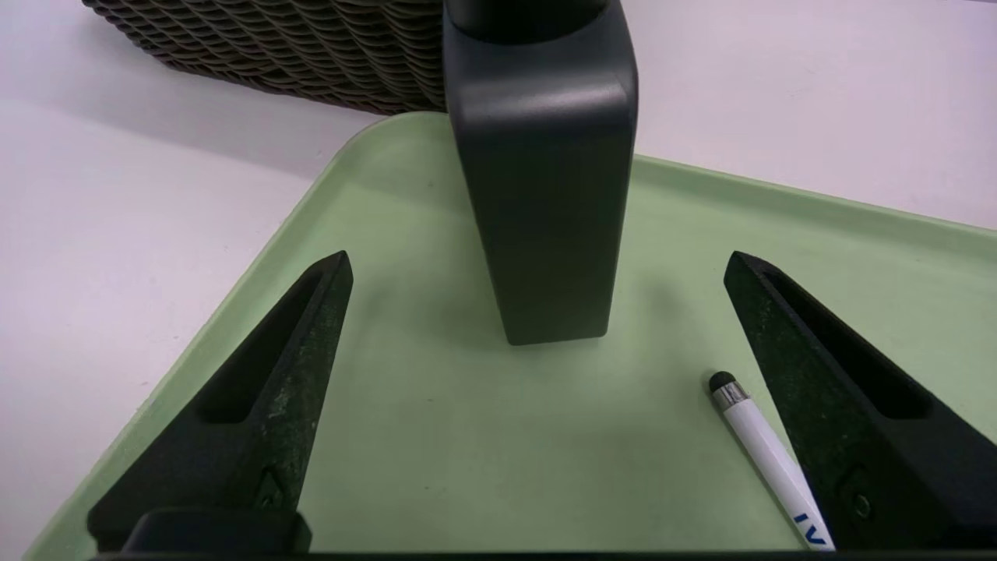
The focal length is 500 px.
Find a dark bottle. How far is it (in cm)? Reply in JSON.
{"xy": [538, 53], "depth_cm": 9.2}
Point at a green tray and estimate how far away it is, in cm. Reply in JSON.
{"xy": [545, 446], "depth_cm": 15.6}
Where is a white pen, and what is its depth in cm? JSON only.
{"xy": [780, 470], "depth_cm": 13.9}
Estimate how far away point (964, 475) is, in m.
0.064
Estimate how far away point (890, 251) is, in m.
0.179
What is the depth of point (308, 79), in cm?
24.6
